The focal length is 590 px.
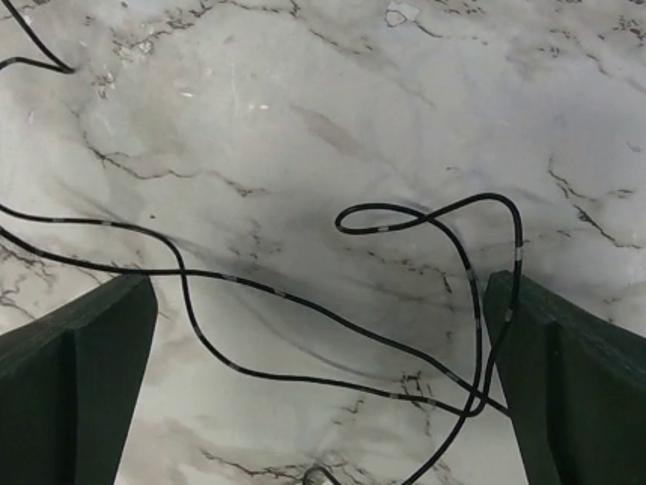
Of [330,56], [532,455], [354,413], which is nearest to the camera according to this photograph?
[532,455]

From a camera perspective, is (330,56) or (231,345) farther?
(231,345)

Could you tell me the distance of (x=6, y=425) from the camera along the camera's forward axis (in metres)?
0.087

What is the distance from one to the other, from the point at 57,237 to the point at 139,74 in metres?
0.062

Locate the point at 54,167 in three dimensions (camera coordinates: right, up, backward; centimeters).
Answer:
(-7.9, 2.2, -17.6)

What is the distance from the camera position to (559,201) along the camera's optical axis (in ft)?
0.456

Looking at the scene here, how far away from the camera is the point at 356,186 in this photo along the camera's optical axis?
152 mm

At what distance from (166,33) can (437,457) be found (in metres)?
0.142

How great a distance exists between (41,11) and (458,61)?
0.112 m

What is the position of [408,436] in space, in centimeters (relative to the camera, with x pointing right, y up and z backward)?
(2.6, -5.8, -17.9)

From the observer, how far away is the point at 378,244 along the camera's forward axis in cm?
15.7

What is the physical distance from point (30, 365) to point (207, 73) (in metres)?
0.087

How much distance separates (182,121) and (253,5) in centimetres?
3.7

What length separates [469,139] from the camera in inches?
5.48

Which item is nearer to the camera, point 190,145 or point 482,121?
point 482,121

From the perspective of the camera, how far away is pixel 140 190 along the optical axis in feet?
0.560

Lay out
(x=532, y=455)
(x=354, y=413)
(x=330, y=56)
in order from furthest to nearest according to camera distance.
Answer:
(x=354, y=413)
(x=330, y=56)
(x=532, y=455)

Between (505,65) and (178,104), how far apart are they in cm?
8.4

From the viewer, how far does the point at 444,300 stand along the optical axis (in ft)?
0.517

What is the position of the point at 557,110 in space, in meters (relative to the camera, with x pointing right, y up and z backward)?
(0.053, 0.030, -0.131)

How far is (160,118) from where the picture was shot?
16.0 centimetres

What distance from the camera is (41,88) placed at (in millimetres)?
166
